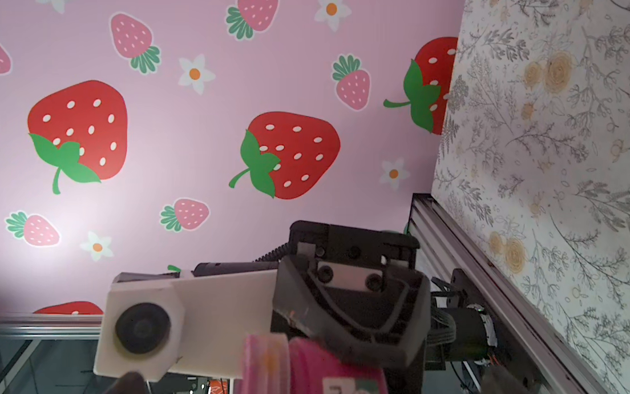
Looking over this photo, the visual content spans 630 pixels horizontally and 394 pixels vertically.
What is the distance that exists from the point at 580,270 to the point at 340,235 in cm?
31.3

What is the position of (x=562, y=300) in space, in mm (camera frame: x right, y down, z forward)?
(249, 96, 395)

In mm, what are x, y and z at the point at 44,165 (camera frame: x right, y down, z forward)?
(-495, -55, 693)

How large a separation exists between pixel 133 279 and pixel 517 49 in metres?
0.487

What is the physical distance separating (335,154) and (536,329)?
423 millimetres

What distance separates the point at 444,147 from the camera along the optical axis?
657mm

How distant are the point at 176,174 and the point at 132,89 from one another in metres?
0.159

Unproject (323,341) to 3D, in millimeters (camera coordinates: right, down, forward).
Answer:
(2, 38, 110)

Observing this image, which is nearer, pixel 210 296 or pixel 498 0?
pixel 210 296

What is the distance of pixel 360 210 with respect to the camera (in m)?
0.792

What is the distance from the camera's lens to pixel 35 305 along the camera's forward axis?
812 mm

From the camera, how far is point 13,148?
2.217 feet

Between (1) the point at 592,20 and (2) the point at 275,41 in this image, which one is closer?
(1) the point at 592,20

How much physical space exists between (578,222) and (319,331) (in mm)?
362

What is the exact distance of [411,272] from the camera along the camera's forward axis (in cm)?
16.8

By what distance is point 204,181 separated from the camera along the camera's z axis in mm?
734

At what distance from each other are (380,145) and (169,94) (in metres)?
0.398

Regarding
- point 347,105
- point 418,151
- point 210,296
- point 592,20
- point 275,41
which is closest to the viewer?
point 210,296

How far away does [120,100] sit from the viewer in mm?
659

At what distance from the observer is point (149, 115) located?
674 mm

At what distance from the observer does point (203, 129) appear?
2.275ft

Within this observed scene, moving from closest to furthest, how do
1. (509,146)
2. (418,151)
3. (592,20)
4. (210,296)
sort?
(210,296) → (592,20) → (509,146) → (418,151)

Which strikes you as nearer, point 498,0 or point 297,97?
point 498,0
